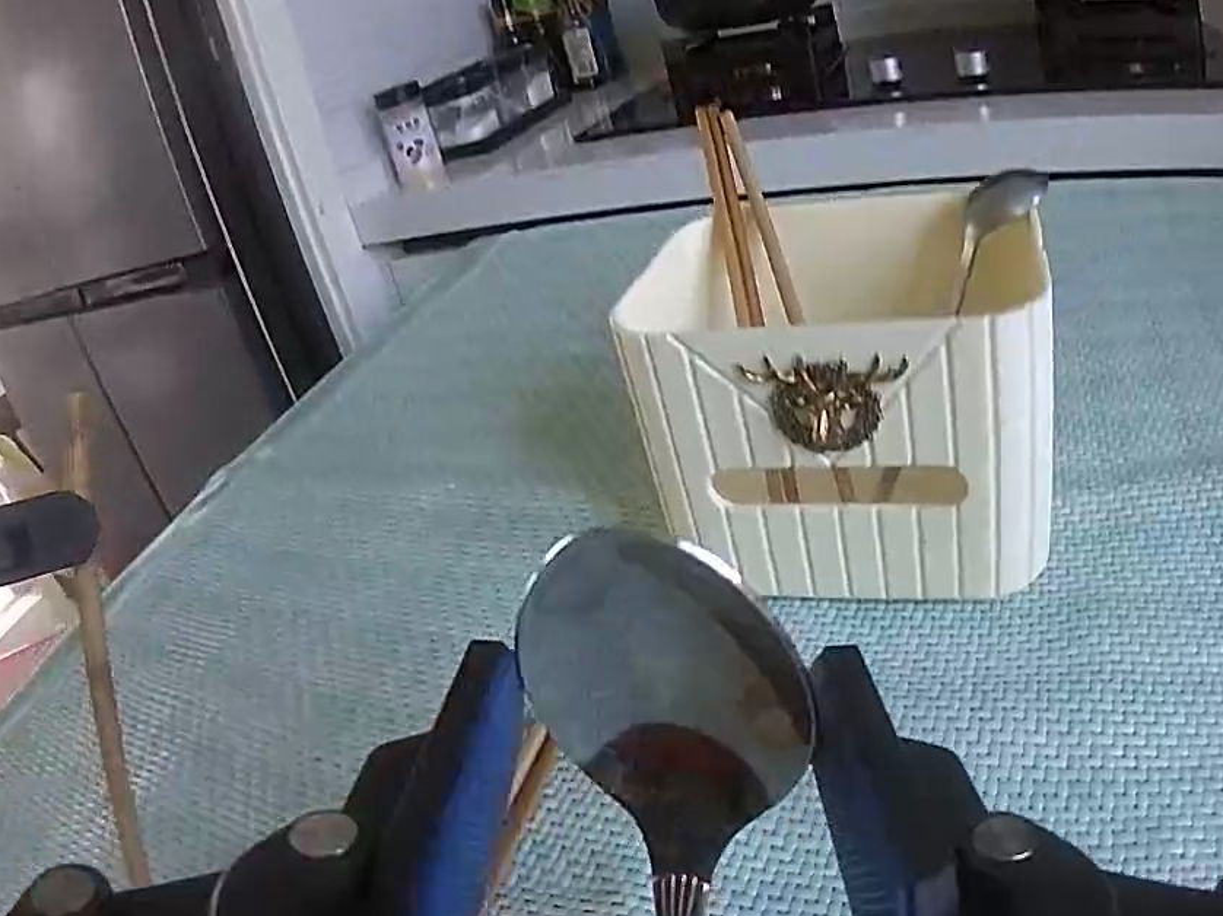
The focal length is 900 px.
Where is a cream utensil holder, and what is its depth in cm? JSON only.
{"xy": [930, 512], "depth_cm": 31.6}
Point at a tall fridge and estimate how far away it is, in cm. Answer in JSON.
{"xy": [110, 255], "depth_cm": 105.1}
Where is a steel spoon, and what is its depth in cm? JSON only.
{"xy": [661, 677], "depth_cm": 10.4}
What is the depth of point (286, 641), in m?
0.411
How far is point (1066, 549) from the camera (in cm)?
34.8
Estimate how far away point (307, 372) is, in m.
1.008
